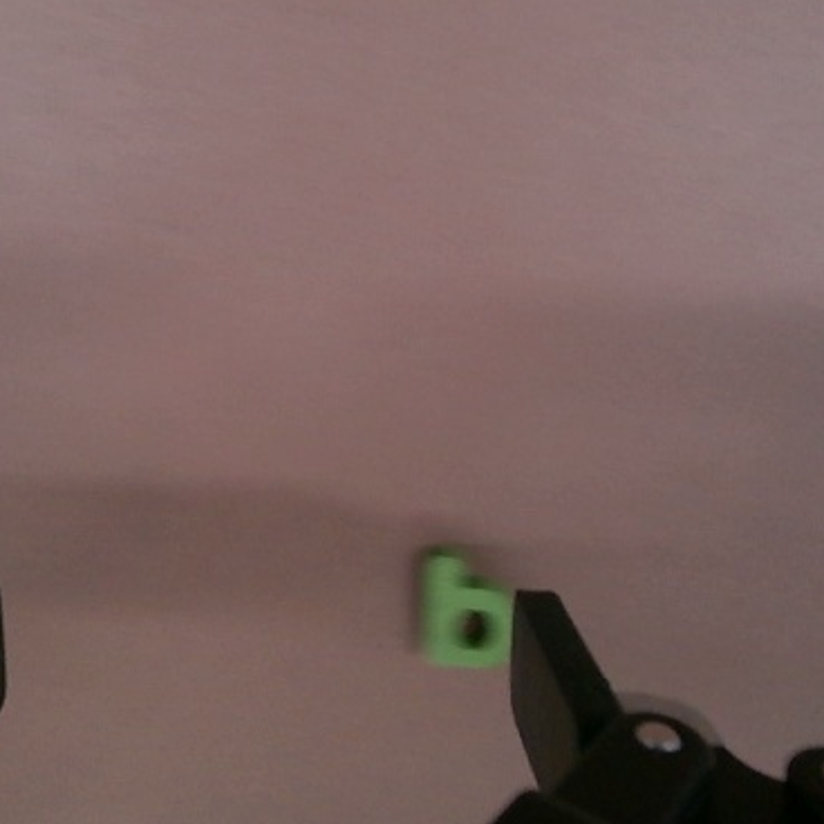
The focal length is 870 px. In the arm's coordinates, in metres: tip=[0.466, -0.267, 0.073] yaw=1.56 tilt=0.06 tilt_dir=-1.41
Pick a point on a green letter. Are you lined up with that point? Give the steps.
Green letter: pixel (466, 616)
Spot straight below the gripper: (293, 504)
Gap right in the image ≈ 0.048 m
Gap up in the image ≈ -0.032 m
Image right, in the arm's axes = (cos(yaw), sin(yaw)) = (cos(1.56), sin(1.56)) = (0.011, 1.000)
Image up, in the arm's axes = (-sin(yaw), cos(yaw)) = (-1.000, 0.011)
Move = gap right × image right + gap up × image up = 0.048 × (0.011, 1.000) + (-0.032) × (-1.000, 0.011) = (0.033, 0.048) m
Target = tip + move = (0.466, -0.267) + (0.033, 0.048) = (0.499, -0.219) m
Length of the move = √(0.033² + 0.048²) = 0.058 m
Lined up (within 0.02 m)? 0.058 ≥ 0.02, so no
